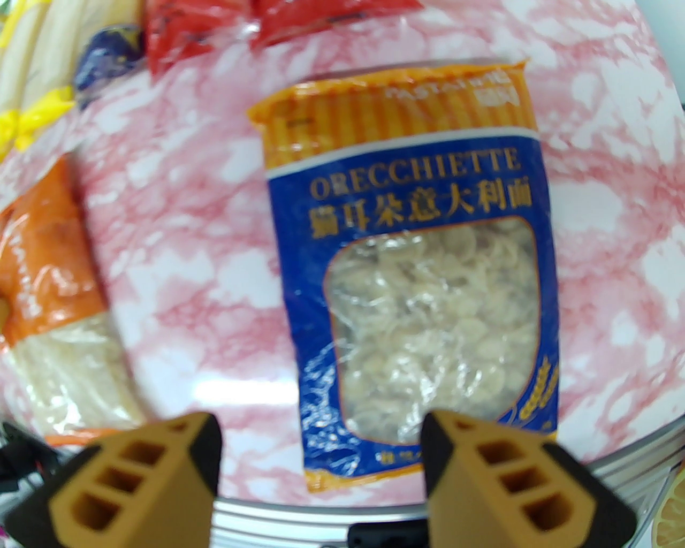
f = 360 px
Query: Pixel column 403, row 152 is less than 10 inches from camera, true? (Y/N)
Result: Y
Query: Depth to the blue bag near column 417, row 257, please.
Result: 7.1 inches, roughly.
Query: Distance between pixel column 543, row 396 and pixel column 403, row 152 please
Result: They're about 6.8 inches apart.
Query: pixel column 225, row 199 or pixel column 508, row 107 nearer to camera
Result: Pixel column 508, row 107 is closest.
Query: Does the camera see pixel column 465, row 146 at a greater distance than pixel column 166, row 392? (Y/N)
Result: N
